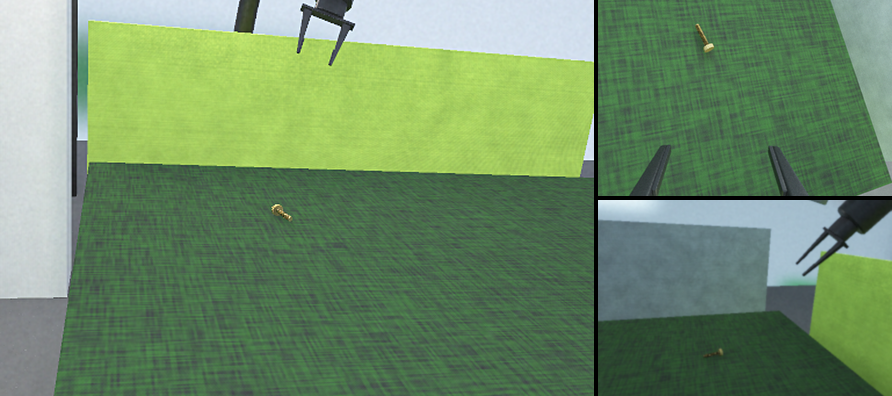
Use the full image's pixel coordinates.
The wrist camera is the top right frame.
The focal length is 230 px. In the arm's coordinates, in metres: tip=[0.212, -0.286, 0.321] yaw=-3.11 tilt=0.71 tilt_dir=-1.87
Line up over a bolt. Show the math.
Bolt: pixel (704, 39)
Going straight down, the gripper lands at: (678, 150)
Offset right in the picture ≈ 0.035 m
Offset up in the picture ≈ 0.189 m
Picture right, in the arm's axes = (cos(yaw), sin(yaw)) = (cos(-3.11), sin(-3.11)) = (-1.000, -0.032)
Picture up, in the arm's axes = (-sin(yaw), cos(yaw)) = (0.032, -1.000)
Move = offset right × picture right + offset up × picture up = 0.035 × (-1.000, -0.032) + 0.189 × (0.032, -1.000) = (-0.029, -0.190) m
New position = tip + move = (0.212, -0.286) + (-0.029, -0.190) = (0.183, -0.476) m
Length of the move = √((-0.029)² + (-0.190)²) = 0.192 m
Lined up already (within 0.02 m)? 0.192 ≥ 0.02, so no
